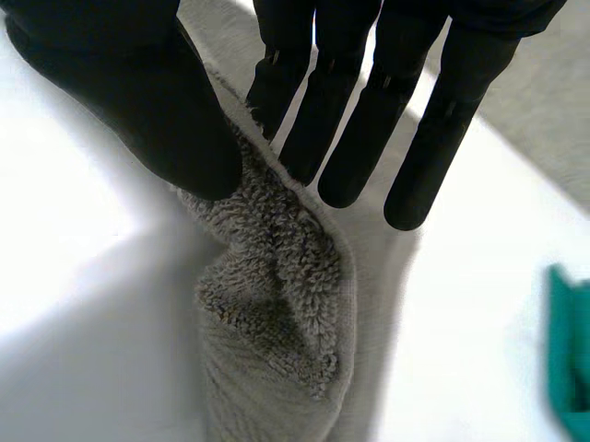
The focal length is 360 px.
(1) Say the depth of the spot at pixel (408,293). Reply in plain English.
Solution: The spot at pixel (408,293) appears at a camera distance of 23.4 cm.
